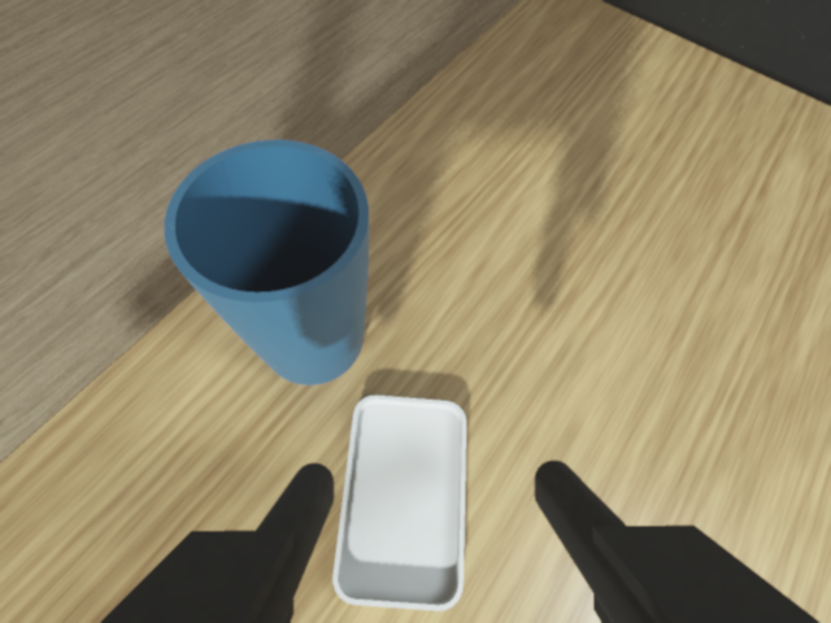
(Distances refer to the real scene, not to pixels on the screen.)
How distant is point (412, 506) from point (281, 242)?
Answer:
13 cm
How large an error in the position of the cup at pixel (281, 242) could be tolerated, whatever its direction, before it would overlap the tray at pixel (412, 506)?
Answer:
2 cm
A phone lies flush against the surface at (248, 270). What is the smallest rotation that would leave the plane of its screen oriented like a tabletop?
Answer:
86 deg
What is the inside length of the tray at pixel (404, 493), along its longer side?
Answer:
8 cm
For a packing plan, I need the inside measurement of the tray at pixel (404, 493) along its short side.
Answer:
5 cm
